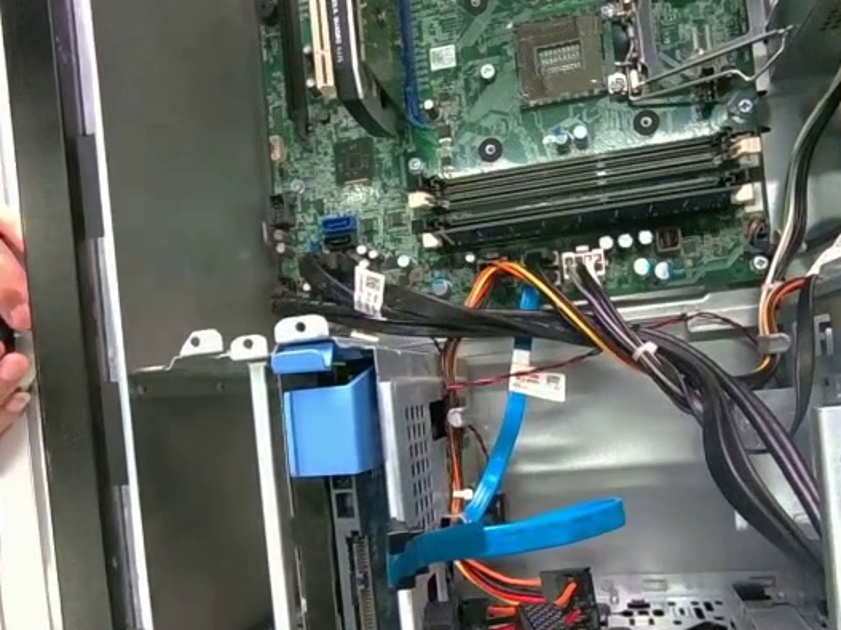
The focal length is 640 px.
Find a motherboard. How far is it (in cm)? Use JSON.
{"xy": [455, 133], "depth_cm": 31.9}
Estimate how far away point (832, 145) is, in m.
0.28
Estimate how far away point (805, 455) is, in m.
0.22
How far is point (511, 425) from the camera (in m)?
0.26
